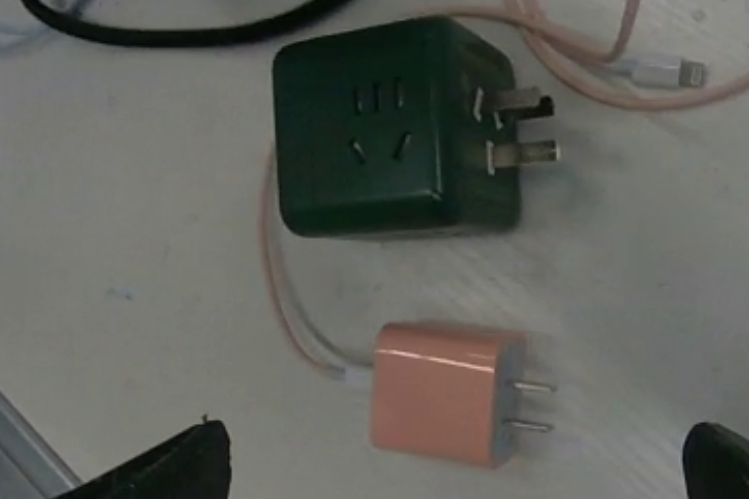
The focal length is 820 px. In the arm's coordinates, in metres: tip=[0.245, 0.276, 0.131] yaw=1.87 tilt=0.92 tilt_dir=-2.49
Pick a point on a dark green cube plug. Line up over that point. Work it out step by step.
Dark green cube plug: at (398, 114)
Spot straight below the gripper: (611, 391)
Offset right in the picture ≈ -0.042 m
Offset up in the picture ≈ 0.077 m
Picture right, in the arm's axes = (cos(yaw), sin(yaw)) = (cos(1.87), sin(1.87)) = (-0.295, 0.956)
Picture up, in the arm's axes = (-sin(yaw), cos(yaw)) = (-0.956, -0.295)
Move = offset right × picture right + offset up × picture up = -0.042 × (-0.295, 0.956) + 0.077 × (-0.956, -0.295) = (-0.061, -0.063) m
New position = tip + move = (0.245, 0.276) + (-0.061, -0.063) = (0.184, 0.213) m
Length of the move = √((-0.061)² + (-0.063)²) = 0.088 m
Lined up before the move (within 0.02 m)? 0.088 ≥ 0.02, so no
